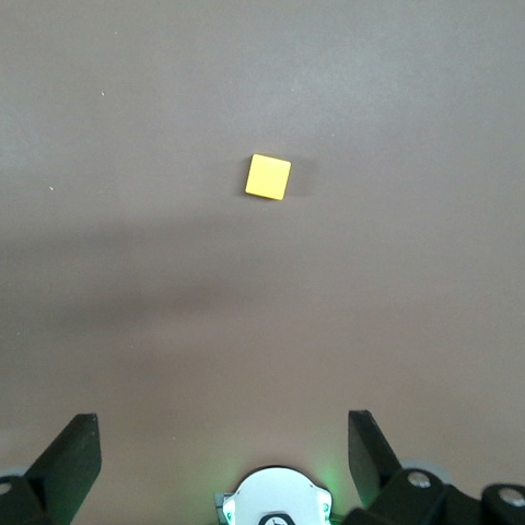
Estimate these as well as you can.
**Question:** How far to the left or right of where the gripper is pointing is the yellow block at [267, 179]? Use a full sentence.
**Answer:** The left/right gap between the gripper fingers and the yellow block at [267, 179] measures 35 millimetres to the right.

**Question:** How far off is the yellow block at [267, 179] from whoever took this picture? Use a full sentence.
**Answer:** The yellow block at [267, 179] is at a depth of 561 millimetres.

